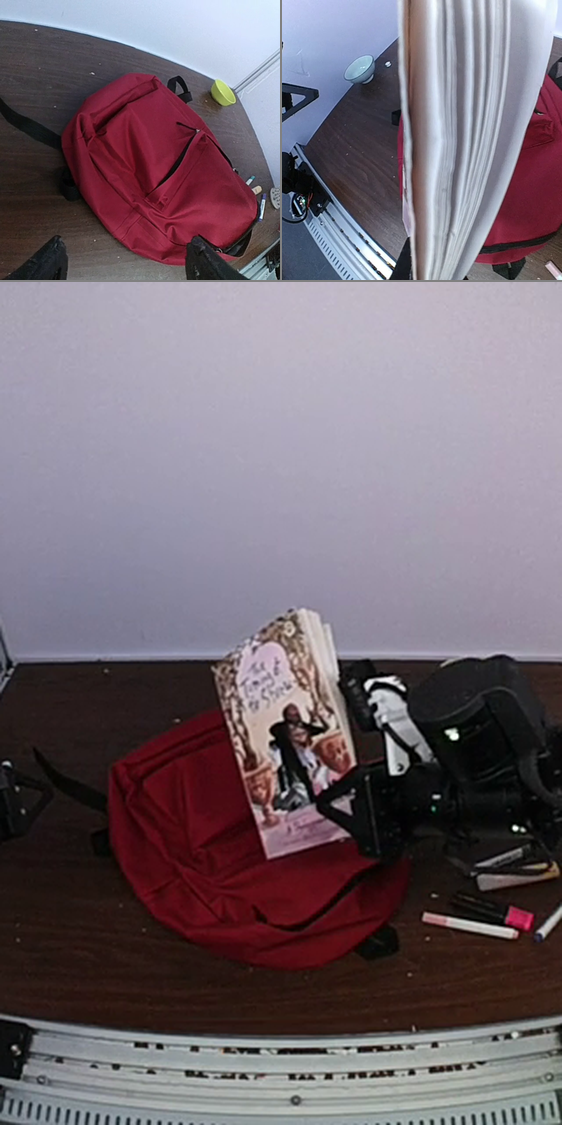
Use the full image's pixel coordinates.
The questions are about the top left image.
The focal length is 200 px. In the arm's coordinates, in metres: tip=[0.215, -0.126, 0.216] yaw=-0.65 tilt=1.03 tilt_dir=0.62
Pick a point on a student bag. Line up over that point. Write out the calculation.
Student bag: at (161, 175)
Where the gripper would land: (63, 247)
Offset right in the image ≈ 0.136 m
Offset up in the image ≈ 0.120 m
Image right, in the arm's axes = (cos(yaw), sin(yaw)) = (cos(-0.65), sin(-0.65)) = (0.796, -0.605)
Image up, in the arm's axes = (-sin(yaw), cos(yaw)) = (0.605, 0.796)
Move = offset right × image right + offset up × image up = 0.136 × (0.796, -0.605) + 0.120 × (0.605, 0.796) = (0.181, 0.013) m
Target = tip + move = (0.215, -0.126) + (0.181, 0.013) = (0.396, -0.113) m
Length of the move = √(0.181² + 0.013²) = 0.181 m
Lined up already (within 0.02 m)? 0.181 ≥ 0.02, so no
